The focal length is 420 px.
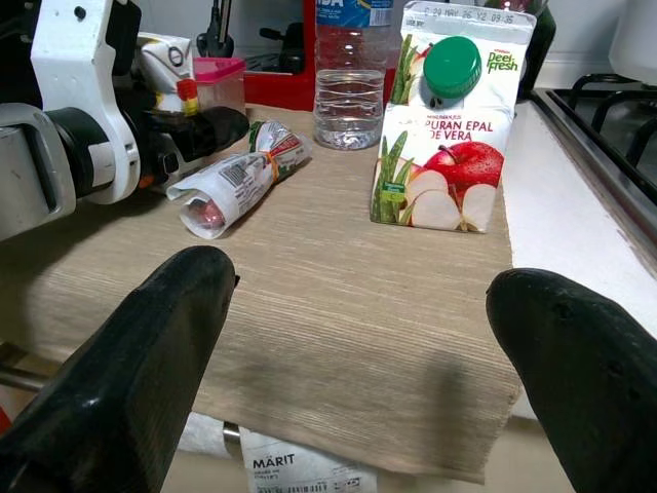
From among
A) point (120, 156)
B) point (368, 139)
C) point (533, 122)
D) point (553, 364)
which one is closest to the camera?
point (553, 364)

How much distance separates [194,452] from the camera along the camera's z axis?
234 mm

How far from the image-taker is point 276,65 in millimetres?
507

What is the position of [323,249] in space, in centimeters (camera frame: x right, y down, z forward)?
(0.0, 0.4, 22.2)

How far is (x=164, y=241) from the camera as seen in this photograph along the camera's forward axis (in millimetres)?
228

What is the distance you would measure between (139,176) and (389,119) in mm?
145

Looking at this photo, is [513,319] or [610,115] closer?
[513,319]

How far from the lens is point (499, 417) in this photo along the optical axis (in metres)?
0.17

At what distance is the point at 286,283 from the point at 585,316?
0.460ft

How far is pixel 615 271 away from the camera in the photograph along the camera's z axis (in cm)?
20.9

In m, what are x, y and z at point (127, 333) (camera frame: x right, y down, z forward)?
(-0.030, 0.014, 0.063)

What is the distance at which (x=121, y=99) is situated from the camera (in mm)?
235

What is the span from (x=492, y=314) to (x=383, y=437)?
0.375ft

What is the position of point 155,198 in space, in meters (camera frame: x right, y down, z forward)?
(-0.112, -0.028, 0.275)

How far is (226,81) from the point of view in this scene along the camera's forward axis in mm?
350

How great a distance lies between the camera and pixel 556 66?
1.871ft

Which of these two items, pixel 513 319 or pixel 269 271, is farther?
pixel 269 271

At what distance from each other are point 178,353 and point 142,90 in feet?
0.77

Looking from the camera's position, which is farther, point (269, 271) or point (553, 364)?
point (269, 271)

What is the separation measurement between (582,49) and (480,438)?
23.21 inches

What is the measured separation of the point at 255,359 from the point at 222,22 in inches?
17.43

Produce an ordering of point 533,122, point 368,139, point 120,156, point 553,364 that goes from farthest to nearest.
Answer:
1. point 533,122
2. point 368,139
3. point 120,156
4. point 553,364

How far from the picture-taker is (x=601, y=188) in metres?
0.30
